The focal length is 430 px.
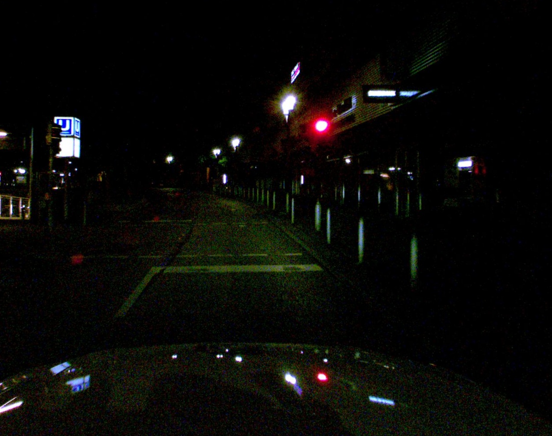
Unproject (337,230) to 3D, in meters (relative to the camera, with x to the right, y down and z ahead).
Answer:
(1.64, 0.32, 12.17)

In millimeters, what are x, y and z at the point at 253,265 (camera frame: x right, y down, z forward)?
(-405, 815, 7709)

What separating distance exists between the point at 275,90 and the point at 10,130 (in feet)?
90.6

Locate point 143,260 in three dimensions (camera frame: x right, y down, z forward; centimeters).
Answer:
(-252, 81, 810)

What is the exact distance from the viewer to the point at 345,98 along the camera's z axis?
16.5 metres

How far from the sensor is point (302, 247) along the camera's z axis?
9735 millimetres

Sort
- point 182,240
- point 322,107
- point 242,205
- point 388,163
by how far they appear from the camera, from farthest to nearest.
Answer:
point 242,205, point 322,107, point 388,163, point 182,240

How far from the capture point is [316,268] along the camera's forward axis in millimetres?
7543

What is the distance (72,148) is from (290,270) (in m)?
11.3

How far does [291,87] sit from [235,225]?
55.3ft

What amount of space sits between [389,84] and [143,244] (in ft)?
24.3

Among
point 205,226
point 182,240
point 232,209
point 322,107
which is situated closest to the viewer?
point 182,240

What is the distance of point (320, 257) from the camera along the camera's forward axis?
8.36m

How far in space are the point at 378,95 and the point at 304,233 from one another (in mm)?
3978

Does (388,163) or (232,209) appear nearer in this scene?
(388,163)

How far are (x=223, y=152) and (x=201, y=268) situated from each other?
5178cm

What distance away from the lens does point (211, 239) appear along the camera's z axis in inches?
428

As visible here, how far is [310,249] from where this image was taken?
9.16 metres

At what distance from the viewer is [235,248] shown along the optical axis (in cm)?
938

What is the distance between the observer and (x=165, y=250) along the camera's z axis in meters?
9.18

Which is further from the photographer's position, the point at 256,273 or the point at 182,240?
the point at 182,240

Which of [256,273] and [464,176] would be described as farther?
[464,176]

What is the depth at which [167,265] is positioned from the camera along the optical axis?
7.60 m
